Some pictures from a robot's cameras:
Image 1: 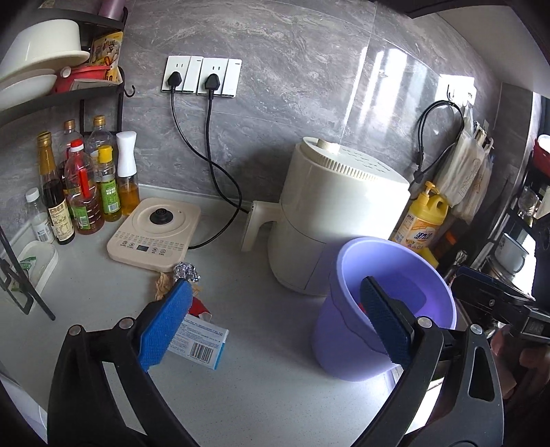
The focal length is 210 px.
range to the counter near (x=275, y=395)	21.8 centimeters.
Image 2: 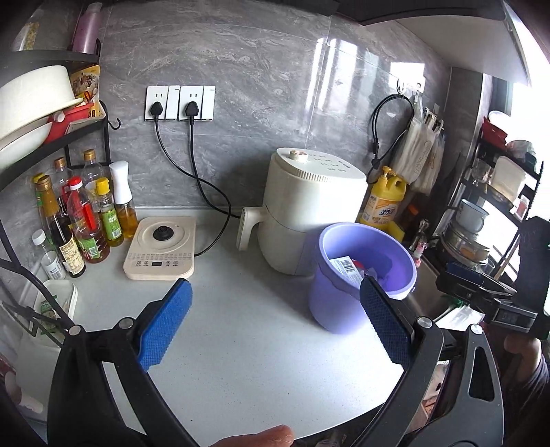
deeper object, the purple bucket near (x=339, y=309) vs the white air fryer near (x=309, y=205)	The white air fryer.
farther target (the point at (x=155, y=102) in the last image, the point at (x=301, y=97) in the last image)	The point at (x=301, y=97) in the last image.
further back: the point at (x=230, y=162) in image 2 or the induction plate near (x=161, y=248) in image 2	The point at (x=230, y=162) in image 2.
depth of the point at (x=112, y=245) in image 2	44.6 centimeters.
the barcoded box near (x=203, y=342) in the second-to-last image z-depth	23.8 centimeters.
